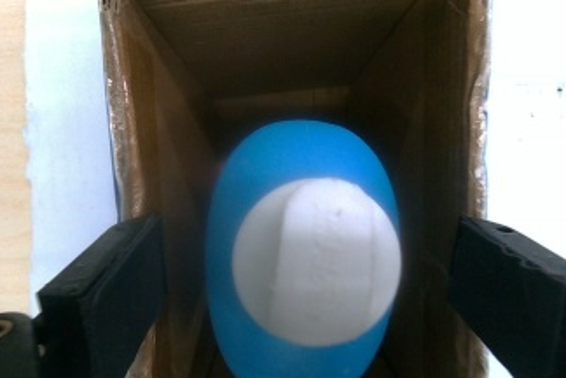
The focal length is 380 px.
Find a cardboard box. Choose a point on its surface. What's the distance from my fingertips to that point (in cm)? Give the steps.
Where the fingertips would meet: at (301, 235), depth ≈ 11.4 cm
Cardboard box: at (224, 65), depth ≈ 17.9 cm
Ahead = object depth - fingertip depth = 17.9 - 11.4 = 6.5 cm
Right of the fingertips ≈ -3.1 cm
Down from the fingertips ≈ -7.6 cm
Straight-line distance = √(ahead² + right² + down²) = √(6.5² + (-3.1)² + (-7.6)²) = 10.5 cm
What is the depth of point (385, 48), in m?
0.168
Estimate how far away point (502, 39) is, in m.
0.258
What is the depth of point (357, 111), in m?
0.220
